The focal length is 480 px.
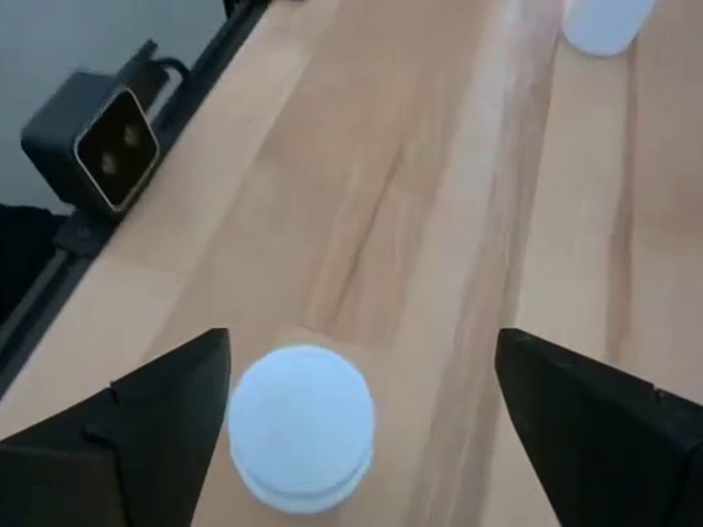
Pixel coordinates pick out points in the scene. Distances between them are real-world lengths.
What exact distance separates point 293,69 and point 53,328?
187 mm

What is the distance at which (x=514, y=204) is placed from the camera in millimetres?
236

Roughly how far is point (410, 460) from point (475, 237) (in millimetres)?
104

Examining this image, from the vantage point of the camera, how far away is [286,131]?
249mm

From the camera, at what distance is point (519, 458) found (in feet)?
0.587

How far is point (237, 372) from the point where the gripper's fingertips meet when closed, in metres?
0.092

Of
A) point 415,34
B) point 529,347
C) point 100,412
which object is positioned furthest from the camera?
point 415,34

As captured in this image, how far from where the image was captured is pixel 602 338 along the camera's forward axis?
20.5 centimetres

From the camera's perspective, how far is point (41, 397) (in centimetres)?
17.3

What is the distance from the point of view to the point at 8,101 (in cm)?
127.5

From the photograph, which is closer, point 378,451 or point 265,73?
point 378,451

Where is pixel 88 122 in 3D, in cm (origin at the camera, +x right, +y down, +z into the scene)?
(-10.2, -5.5, 17.6)

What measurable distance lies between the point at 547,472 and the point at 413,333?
111 millimetres

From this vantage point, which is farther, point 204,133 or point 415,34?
point 415,34

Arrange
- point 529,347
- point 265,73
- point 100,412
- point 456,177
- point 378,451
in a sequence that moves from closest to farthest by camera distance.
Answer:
1. point 100,412
2. point 529,347
3. point 378,451
4. point 456,177
5. point 265,73

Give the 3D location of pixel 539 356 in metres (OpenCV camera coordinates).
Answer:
(0.035, 0.017, 0.091)

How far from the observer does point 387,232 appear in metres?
0.222

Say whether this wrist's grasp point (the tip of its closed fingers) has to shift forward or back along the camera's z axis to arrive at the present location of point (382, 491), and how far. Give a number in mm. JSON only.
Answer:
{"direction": "forward", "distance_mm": 60}

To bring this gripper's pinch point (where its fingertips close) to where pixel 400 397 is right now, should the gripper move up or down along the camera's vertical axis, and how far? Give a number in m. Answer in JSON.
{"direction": "down", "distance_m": 0.033}

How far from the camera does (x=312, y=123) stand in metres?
0.253

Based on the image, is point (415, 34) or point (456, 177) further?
point (415, 34)

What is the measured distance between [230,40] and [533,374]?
0.268m

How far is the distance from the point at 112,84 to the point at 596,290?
0.732 ft

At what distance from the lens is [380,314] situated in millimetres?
202

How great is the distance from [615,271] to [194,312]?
0.615ft

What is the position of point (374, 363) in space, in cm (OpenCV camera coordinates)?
(0.9, 4.0, 19.1)

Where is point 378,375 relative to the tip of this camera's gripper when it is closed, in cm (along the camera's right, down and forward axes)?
(0.8, 2.5, 8.0)
